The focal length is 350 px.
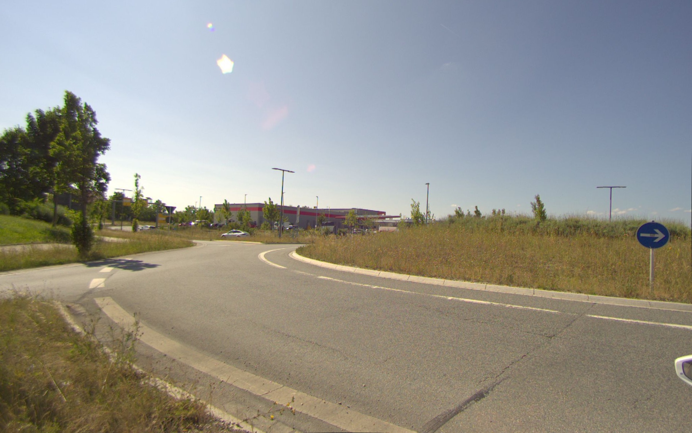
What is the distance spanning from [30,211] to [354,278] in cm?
3529

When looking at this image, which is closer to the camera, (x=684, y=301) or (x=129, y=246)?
(x=684, y=301)

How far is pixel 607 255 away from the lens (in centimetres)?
1074

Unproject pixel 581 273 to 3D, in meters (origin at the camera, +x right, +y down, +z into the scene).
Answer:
(5.48, 1.22, 8.35)

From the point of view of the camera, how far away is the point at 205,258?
13.1m

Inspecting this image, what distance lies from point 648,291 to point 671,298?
0.39 m

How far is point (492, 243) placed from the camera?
12.4m

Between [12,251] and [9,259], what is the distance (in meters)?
1.76

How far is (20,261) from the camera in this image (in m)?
10.6

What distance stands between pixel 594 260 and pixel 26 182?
50.2m

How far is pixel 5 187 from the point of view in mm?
37143

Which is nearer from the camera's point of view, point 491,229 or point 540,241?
point 540,241

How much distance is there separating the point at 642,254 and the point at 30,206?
41945mm

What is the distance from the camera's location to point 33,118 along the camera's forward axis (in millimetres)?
22374

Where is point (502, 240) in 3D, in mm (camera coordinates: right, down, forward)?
(5443, 712, 12518)

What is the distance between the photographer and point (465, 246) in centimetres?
1257

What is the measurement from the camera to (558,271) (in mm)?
9677

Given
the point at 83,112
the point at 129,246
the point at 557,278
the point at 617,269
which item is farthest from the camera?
the point at 129,246

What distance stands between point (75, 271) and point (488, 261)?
11.5 metres

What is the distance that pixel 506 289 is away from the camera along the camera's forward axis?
25.9ft

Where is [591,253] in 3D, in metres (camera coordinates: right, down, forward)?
(7.13, 0.98, 10.41)

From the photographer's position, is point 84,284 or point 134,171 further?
point 134,171

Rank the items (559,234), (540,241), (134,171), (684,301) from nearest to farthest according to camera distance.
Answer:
(684,301) → (540,241) → (559,234) → (134,171)
